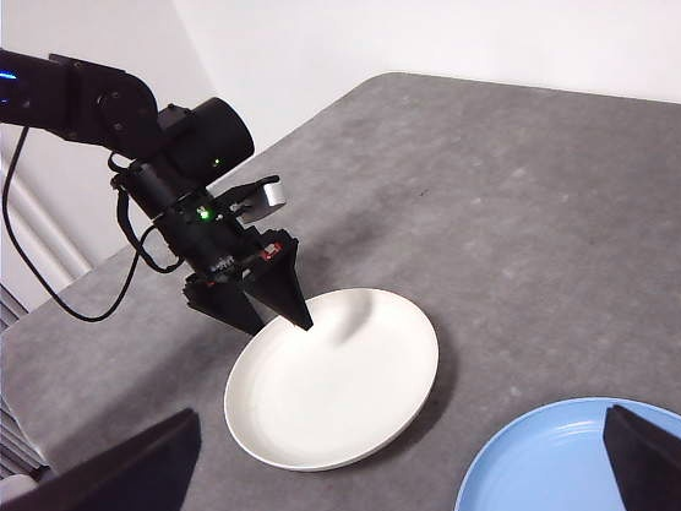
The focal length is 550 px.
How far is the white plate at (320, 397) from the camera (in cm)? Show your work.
Real span ≈ 19.6 cm
Opposite edges: (234, 435), (432, 325)
Span in the image = √((432 - 234)² + (435 - 325)²) = 227 px
Distance = focal length × real span / span in the image = 550 × 19.6 / 227 = 47.5 cm
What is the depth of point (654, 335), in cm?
47.2
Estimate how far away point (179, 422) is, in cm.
11.4
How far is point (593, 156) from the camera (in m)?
0.675
